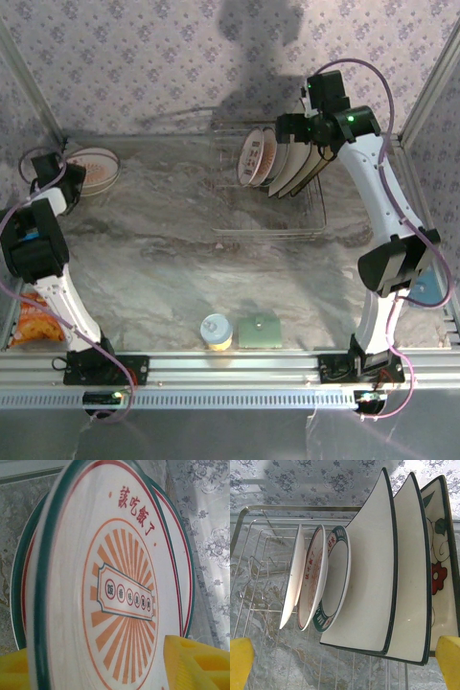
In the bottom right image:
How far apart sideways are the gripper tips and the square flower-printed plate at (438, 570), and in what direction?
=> Right by 10.7 centimeters
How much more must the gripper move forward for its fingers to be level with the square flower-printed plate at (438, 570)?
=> 12.2 centimeters
